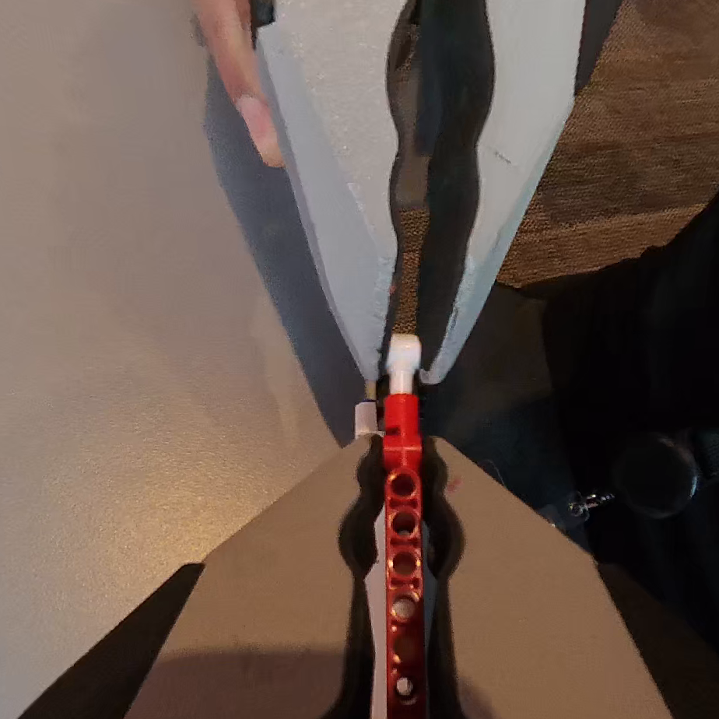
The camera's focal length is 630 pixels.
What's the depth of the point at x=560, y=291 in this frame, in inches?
13.3 in
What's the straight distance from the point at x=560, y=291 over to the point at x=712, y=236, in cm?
9.8 cm
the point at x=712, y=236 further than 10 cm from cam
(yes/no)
Yes
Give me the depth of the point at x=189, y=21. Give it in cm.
23.0 cm
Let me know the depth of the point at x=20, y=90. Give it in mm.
207 mm
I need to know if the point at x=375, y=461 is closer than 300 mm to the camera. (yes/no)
Yes
